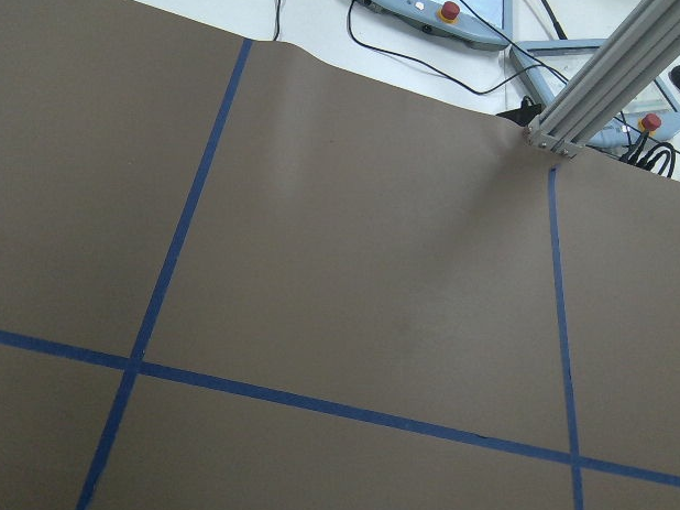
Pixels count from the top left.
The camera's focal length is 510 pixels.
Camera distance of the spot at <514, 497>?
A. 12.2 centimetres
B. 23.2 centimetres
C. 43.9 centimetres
C.
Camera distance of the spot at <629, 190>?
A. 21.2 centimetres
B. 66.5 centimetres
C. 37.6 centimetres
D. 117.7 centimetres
B.
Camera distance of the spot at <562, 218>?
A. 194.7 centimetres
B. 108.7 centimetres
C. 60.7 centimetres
C.
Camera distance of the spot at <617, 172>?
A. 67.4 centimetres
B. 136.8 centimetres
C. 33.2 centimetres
A.
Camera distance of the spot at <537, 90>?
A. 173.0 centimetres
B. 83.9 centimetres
B.
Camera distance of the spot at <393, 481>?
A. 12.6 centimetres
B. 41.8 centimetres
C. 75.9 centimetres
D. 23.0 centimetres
B.
